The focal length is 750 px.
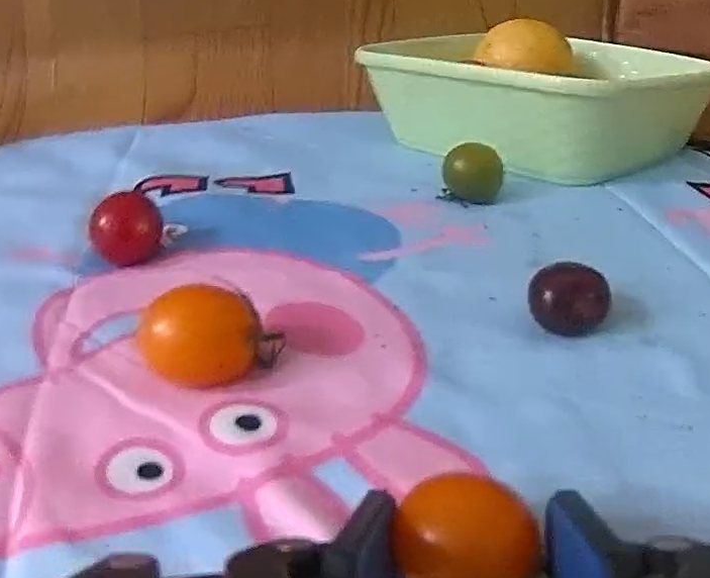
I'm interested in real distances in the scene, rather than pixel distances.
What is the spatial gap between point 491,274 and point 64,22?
1.243 ft

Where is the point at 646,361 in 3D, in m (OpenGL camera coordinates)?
(0.090, -0.022, -0.220)

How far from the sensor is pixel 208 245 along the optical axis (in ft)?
0.978

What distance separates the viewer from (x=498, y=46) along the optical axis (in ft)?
1.437

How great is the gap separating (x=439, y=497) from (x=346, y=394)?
0.241 feet

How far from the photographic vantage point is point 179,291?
21.5cm

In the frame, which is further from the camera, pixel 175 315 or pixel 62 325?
pixel 62 325

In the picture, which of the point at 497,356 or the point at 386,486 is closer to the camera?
the point at 386,486

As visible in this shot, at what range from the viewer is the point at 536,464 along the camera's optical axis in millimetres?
183

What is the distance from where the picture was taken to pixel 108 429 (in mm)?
200

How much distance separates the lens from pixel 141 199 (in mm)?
286

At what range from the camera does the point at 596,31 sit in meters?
0.533

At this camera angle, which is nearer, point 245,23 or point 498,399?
point 498,399

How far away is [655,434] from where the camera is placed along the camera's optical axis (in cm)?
19.0

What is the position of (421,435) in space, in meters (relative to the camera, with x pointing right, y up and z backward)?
(0.017, -0.038, -0.196)

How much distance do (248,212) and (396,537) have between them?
0.691ft

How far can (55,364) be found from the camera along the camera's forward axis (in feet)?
0.752

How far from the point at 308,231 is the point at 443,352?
101 mm

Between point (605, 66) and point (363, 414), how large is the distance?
0.357 meters

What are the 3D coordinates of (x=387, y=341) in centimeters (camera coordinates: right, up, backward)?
(1.0, -1.6, -23.5)

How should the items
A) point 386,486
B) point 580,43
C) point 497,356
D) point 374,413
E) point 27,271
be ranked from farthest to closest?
point 580,43 → point 27,271 → point 497,356 → point 374,413 → point 386,486

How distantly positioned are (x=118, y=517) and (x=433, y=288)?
137 millimetres

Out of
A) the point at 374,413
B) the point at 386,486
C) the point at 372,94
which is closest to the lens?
the point at 386,486
